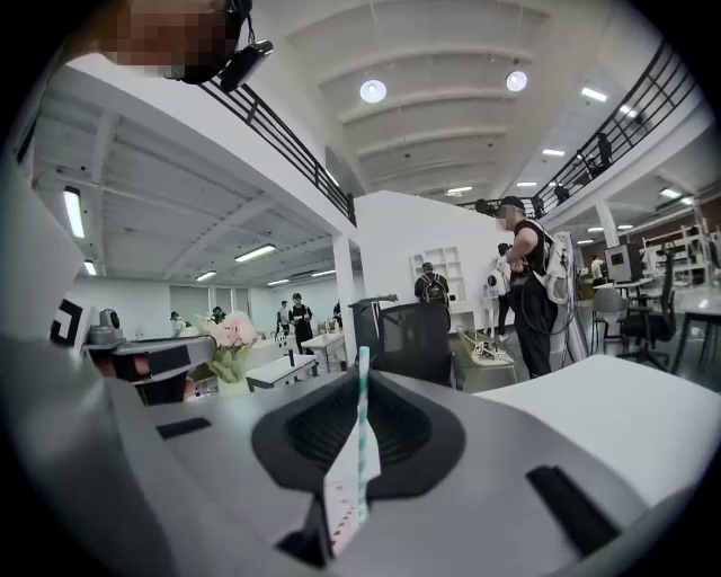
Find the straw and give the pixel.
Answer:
(362, 434)

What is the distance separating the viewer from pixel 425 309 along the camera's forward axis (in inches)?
45.60

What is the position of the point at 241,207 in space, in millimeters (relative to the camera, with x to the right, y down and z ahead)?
(-1891, -1220, 2140)

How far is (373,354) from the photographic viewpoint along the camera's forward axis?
8.238ft

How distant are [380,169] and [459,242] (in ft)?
17.043

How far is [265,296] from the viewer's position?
24.094 feet

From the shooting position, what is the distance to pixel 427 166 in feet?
20.563

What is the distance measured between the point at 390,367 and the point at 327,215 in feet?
8.335

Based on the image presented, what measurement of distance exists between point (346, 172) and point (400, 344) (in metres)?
5.672

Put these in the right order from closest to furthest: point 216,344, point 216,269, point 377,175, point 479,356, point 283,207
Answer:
1. point 216,344
2. point 479,356
3. point 283,207
4. point 216,269
5. point 377,175

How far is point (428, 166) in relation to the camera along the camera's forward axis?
6273 mm

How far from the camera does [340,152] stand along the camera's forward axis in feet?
13.312

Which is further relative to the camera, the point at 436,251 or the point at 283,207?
the point at 436,251

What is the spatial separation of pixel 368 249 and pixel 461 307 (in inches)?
98.14

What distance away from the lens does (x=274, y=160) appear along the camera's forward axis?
1.537m

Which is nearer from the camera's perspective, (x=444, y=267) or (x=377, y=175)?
(x=444, y=267)

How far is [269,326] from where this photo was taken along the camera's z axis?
718.0 centimetres

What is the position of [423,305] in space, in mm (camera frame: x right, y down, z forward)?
(418, 135, 1176)
